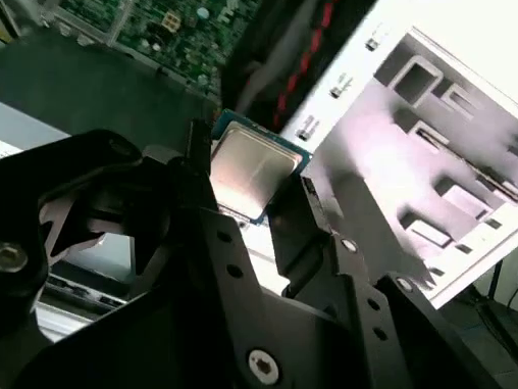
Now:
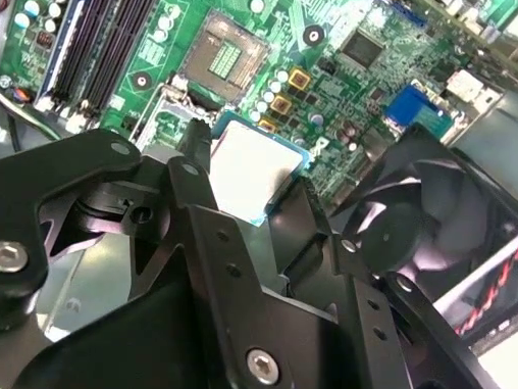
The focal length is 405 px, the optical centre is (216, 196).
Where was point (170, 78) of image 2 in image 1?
out of view
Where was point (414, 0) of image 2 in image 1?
out of view
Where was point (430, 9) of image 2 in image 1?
out of view
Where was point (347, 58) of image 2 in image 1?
out of view
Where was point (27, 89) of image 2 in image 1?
out of view
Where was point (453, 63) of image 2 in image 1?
out of view
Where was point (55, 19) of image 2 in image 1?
out of view
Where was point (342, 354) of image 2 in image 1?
on the gripper
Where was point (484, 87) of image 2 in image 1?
out of view
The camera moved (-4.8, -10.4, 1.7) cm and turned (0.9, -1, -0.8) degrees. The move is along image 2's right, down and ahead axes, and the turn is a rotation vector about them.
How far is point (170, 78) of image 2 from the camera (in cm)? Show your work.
Match in image 1: out of view, so can't triangulate
Estimated depth ≈ 24.8 cm
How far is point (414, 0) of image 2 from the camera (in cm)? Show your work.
Match in image 1: out of view, so can't triangulate
Estimated depth ≈ 17.4 cm
